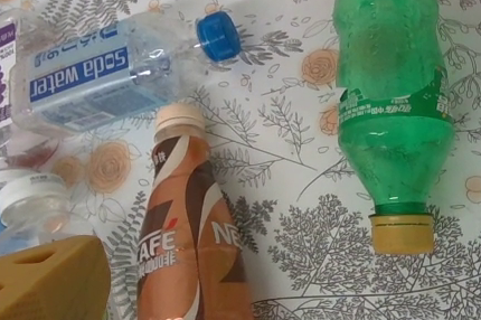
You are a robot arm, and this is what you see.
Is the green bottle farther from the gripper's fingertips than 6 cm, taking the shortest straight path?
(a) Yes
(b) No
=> (a)
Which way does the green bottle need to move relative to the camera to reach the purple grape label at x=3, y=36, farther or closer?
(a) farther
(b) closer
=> (a)
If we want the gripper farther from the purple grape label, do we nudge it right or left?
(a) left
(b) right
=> (b)
